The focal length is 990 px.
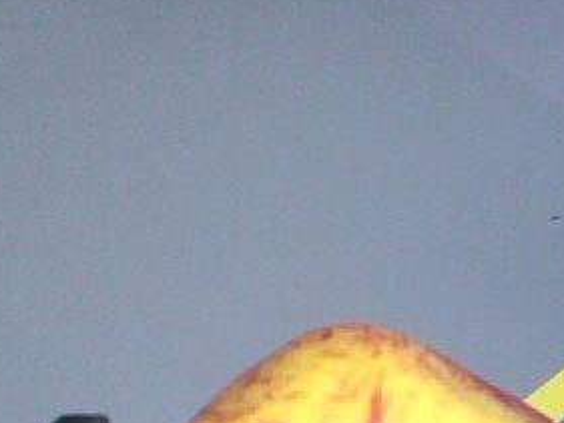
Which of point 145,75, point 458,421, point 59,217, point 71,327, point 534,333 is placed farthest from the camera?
point 145,75

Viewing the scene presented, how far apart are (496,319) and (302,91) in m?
0.66

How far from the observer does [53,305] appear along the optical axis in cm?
159.2

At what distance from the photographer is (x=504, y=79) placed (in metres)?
1.79

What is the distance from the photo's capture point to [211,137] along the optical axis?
1821 millimetres

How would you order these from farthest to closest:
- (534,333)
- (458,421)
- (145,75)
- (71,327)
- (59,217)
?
(145,75), (59,217), (71,327), (534,333), (458,421)

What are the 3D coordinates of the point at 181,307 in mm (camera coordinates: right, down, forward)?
(-152, 148, 1539)

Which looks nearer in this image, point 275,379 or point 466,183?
point 275,379

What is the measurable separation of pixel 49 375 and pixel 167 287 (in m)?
0.22

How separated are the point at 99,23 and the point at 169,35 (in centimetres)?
17.1

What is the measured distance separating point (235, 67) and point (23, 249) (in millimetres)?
550

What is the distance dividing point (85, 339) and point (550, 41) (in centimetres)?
100.6

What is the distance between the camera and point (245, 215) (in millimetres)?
1659

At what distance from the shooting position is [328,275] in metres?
1.53

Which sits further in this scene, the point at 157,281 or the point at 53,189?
the point at 53,189

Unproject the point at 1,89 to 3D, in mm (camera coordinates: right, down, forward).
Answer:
(-545, -239, 2031)

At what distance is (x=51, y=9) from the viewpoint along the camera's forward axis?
2.22 meters

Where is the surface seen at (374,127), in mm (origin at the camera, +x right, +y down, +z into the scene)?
(165, -151, 1760)

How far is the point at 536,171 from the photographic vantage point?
161.0cm

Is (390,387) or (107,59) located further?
(107,59)

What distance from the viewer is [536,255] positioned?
1480 mm

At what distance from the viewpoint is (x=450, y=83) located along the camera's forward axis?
1812 millimetres

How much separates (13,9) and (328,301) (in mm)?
1142
